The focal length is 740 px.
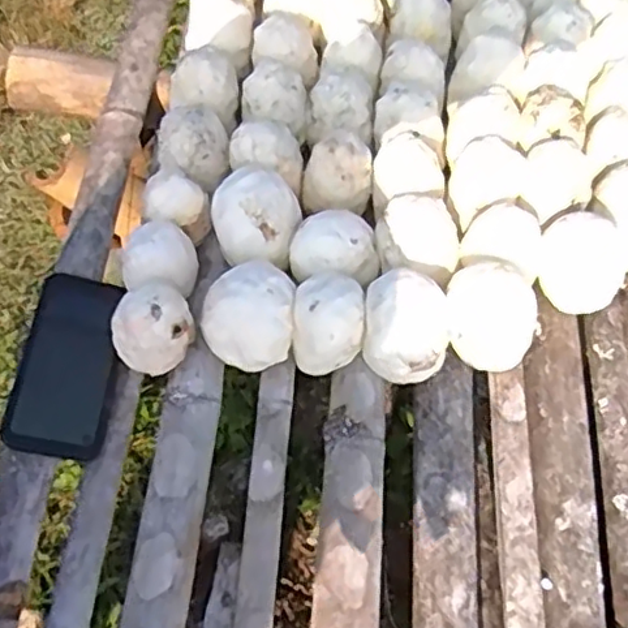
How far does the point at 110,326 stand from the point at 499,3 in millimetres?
541

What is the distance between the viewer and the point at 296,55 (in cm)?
78.9

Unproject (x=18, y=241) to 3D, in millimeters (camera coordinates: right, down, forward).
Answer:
(-629, -154, 1584)

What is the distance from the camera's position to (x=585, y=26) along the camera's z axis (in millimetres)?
815

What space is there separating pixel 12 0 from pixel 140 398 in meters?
1.552

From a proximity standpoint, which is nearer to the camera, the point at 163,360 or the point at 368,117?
the point at 163,360

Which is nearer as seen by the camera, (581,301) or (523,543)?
(523,543)

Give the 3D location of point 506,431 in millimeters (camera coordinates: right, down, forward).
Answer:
(172, 105, 662)

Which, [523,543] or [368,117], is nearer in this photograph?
[523,543]

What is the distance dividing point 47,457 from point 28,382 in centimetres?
6.6

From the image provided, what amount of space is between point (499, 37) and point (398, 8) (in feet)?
0.418

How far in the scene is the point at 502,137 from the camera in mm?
741

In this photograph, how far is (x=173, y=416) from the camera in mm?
646

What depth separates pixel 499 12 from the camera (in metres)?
0.805

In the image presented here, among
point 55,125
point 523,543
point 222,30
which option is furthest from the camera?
point 55,125

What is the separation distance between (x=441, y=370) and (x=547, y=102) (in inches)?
11.53

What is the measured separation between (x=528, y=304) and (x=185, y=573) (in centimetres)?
36.1

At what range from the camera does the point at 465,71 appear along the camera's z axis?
0.787 m

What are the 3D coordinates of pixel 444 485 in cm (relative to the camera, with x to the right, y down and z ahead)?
(11.0, 14.4, 62.5)

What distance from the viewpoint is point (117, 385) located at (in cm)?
66.1

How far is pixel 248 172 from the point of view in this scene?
2.246 feet

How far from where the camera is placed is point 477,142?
74.7cm

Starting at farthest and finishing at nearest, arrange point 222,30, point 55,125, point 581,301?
point 55,125, point 222,30, point 581,301
